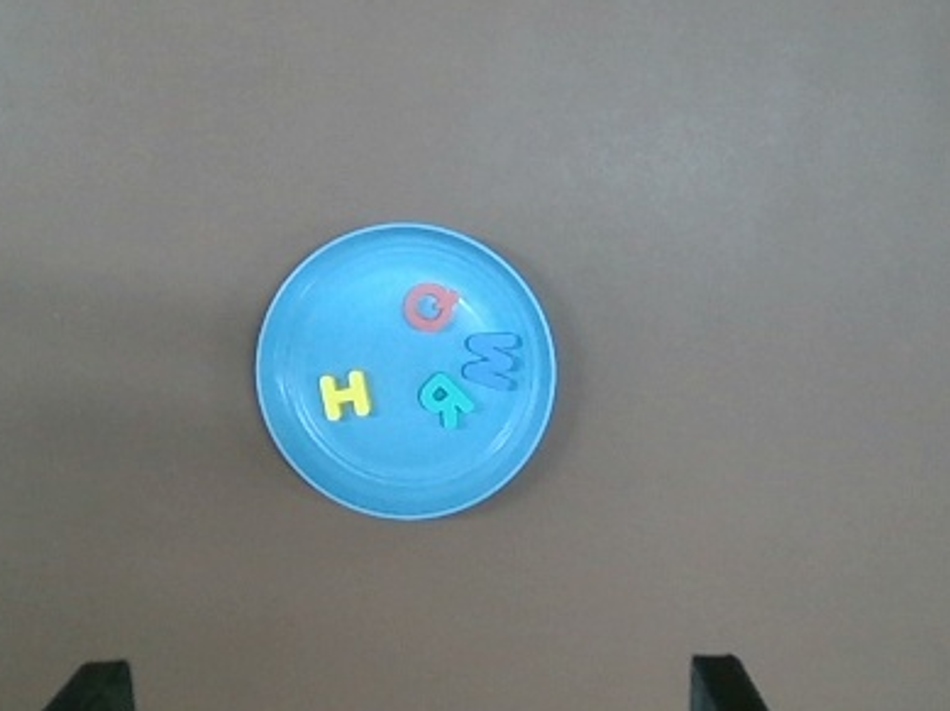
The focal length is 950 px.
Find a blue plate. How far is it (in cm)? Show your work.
Location: (404, 360)
Endpoints: (257, 371), (555, 371)
Size in pixels = 555 - 257 = 298 px
Physical size: about 19.8 cm
Distance = focal length * physical size / size in pixels = 950 * 19.8 / 298 = 63.1 cm
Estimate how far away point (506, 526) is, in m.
0.658
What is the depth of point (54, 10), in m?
0.628
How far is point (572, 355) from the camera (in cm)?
64.3
